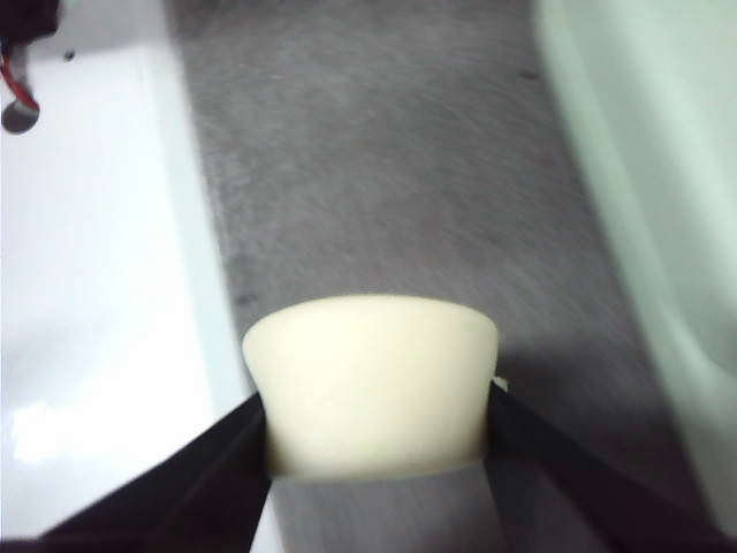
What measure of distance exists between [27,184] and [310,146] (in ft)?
0.448

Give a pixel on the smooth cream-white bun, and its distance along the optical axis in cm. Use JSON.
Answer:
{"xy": [371, 386], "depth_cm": 9.2}

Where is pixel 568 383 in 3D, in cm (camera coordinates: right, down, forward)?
(7.2, 4.1, 19.6)

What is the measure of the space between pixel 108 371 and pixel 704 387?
0.710 feet

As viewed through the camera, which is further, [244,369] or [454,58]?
[454,58]

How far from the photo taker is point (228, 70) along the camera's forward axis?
24.7cm

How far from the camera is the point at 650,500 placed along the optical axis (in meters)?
0.074

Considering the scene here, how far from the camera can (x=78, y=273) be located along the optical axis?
231mm

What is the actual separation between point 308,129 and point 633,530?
0.671 feet

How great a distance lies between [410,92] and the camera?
0.763 ft

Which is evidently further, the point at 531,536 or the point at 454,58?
the point at 454,58

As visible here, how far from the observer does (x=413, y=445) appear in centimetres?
9.2

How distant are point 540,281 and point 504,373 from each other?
39 millimetres

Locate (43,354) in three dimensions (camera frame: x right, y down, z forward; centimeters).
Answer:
(-14.4, 3.4, 22.4)

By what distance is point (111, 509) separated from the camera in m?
0.073

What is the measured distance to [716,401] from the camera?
141mm

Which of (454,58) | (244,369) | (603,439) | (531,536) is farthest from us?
(454,58)

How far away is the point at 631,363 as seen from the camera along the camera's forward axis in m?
0.195
